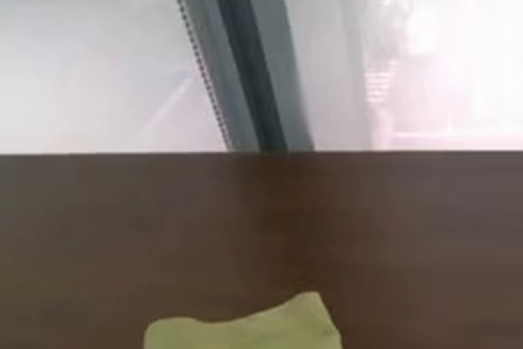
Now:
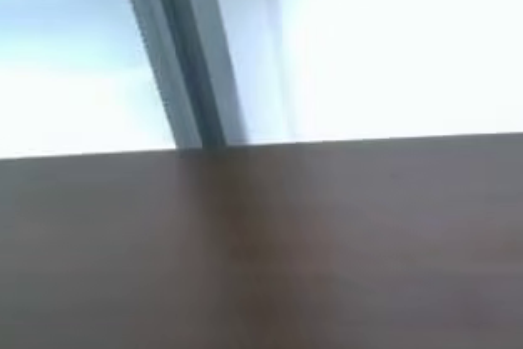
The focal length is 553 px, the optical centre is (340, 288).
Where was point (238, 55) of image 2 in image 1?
[304, 50]
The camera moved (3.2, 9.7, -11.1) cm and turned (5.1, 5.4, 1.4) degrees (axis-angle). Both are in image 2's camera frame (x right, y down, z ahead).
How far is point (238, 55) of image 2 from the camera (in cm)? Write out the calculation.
Match in image 1: (304, 50)
Lens distortion: small
Corrected for the turn = (304, 50) rotated by (-5.1, -5.4, -1.4) degrees = (248, 106)
Disparity in y = 106 − 55 = 51 px
Pixels from centre = 106 − 288 = -182 px
Depth = (focal length × move down − pixels from centre × move ahead) / disparity = (553 × 9.7 − (-182) × (-11.1)) / 51 = (5364.1 − 2020.2) / 51 = 3343.9 / 51 = 65.6 cm
